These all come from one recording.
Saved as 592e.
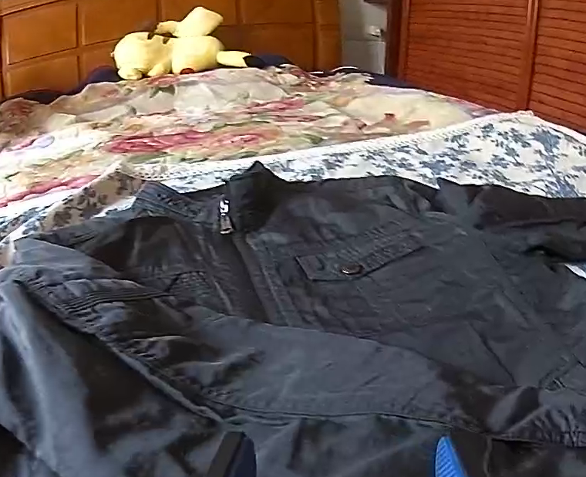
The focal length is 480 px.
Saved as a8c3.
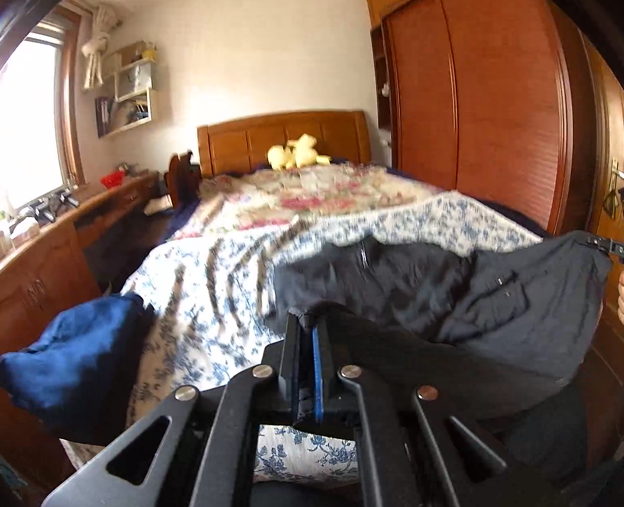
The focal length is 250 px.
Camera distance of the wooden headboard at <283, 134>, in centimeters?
About 185.2 cm.

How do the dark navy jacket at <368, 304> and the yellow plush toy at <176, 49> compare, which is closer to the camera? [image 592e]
The nearer one is the dark navy jacket.

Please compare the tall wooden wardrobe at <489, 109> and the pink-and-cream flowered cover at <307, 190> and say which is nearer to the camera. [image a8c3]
It looks like the tall wooden wardrobe is nearer.

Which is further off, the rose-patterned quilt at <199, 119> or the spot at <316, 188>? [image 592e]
The rose-patterned quilt at <199, 119>, I'd say.

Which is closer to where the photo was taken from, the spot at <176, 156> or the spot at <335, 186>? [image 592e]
The spot at <335, 186> is the nearer one.

